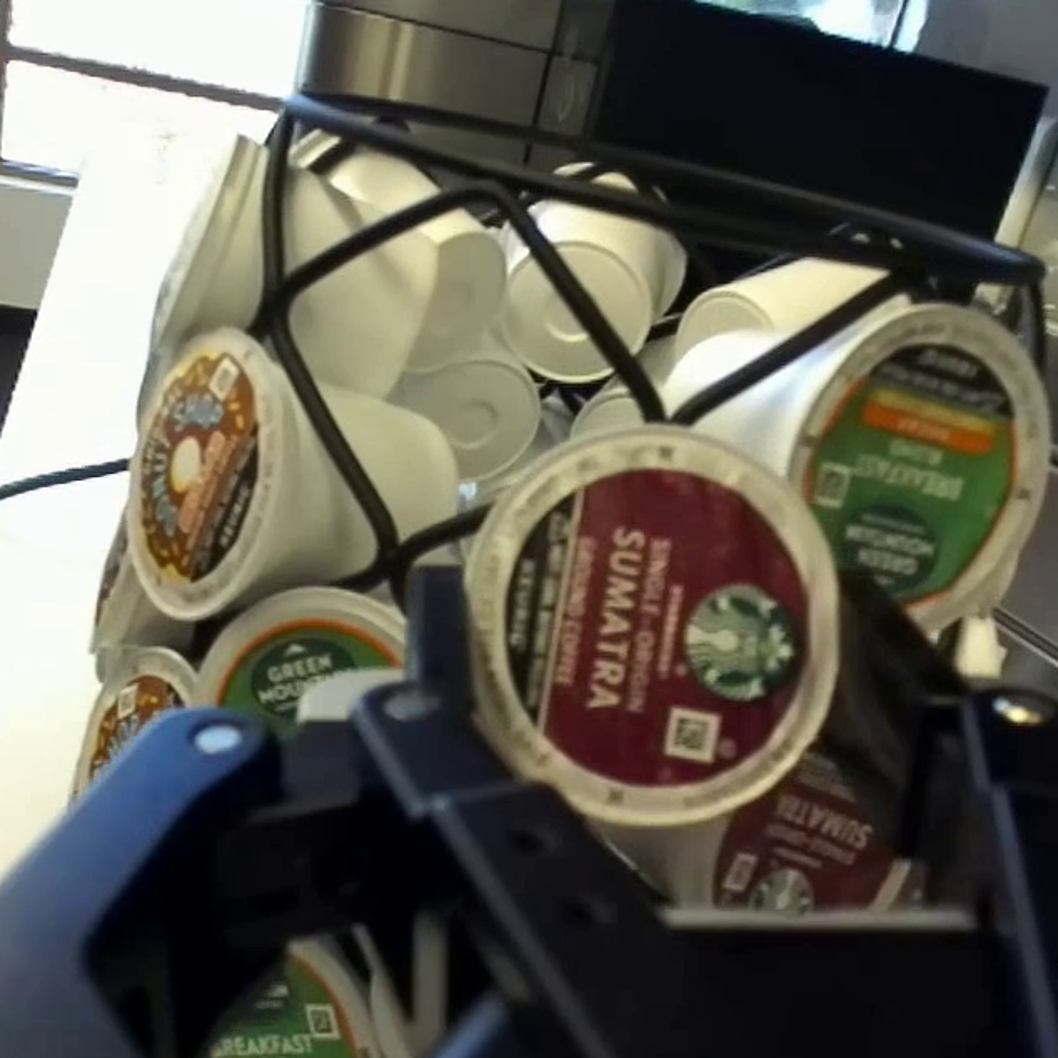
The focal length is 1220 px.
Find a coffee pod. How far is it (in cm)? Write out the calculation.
Location: (651, 589)
Edges: (639, 428), (671, 826)
Size in the image = sqrt((671 - 639)^2 + (826 - 428)^2) = 399 px
Physical size: about 5.0 cm
Depth = focal length * physical size / size in the image = 1220 * 5.0 / 399 = 15.3 cm
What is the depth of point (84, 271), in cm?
120.9
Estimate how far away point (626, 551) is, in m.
0.154
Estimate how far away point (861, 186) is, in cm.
57.7
